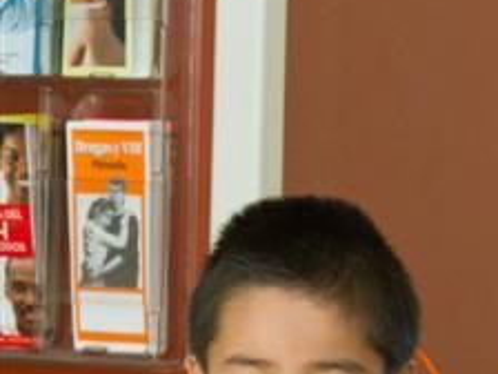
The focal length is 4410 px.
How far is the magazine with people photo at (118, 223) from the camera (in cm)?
444.2
